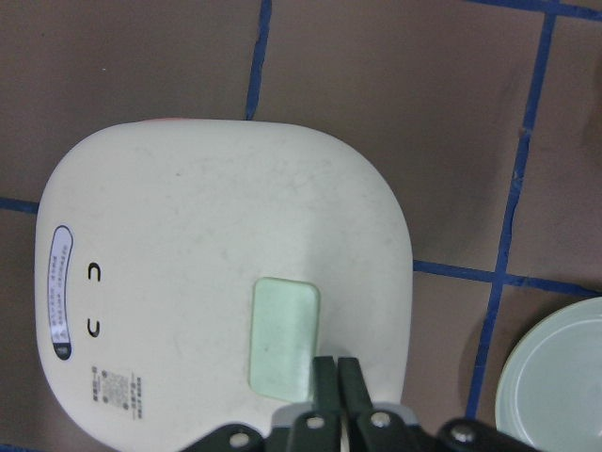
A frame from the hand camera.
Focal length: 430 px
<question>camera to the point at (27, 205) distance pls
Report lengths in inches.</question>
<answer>15.6</answer>
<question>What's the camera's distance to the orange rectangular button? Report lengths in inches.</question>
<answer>not found</answer>
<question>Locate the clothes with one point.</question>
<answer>no clothes visible</answer>
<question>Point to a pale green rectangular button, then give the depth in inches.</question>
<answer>(284, 337), 7.7 in</answer>
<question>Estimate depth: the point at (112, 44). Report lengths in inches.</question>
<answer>15.0</answer>
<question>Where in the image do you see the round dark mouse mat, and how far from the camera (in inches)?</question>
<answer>no round dark mouse mat in view</answer>
